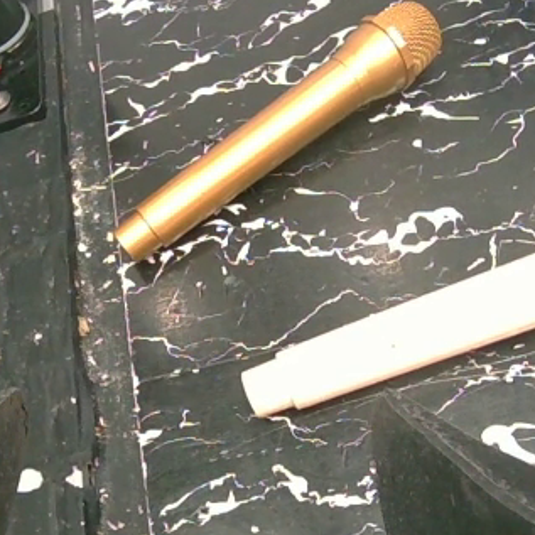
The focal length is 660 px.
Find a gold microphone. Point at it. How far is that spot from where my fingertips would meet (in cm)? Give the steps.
Where the fingertips would meet: pixel (195, 408), depth ≈ 14.9 cm
Gold microphone: pixel (394, 44), depth ≈ 39.1 cm
Forward = object depth - fingertip depth = 39.1 - 14.9 = 24.2 cm
Right of the fingertips ≈ 11.6 cm
Down from the fingertips ≈ -18.4 cm
Straight-line distance = √(forward² + right² + down²) = √(24.2² + 11.6² + (-18.4)²) = 32.5 cm
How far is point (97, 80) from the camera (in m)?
0.52
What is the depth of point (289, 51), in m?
0.47
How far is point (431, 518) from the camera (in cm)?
11.1
